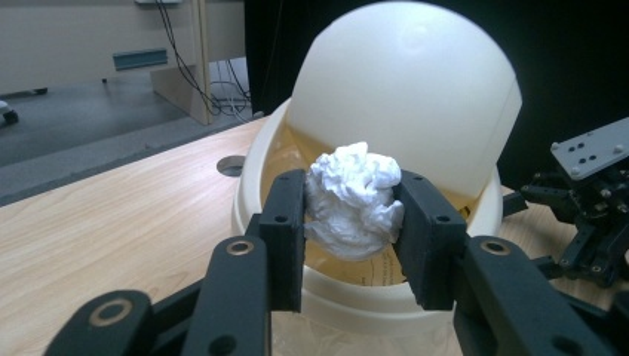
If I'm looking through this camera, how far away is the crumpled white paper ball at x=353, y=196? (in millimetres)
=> 87 mm
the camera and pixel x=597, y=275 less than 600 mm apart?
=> yes
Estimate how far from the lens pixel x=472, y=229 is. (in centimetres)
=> 13 cm
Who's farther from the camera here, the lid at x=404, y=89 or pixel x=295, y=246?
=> the lid at x=404, y=89
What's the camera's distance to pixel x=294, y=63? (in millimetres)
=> 1375 mm
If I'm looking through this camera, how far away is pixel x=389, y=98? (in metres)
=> 0.13 m
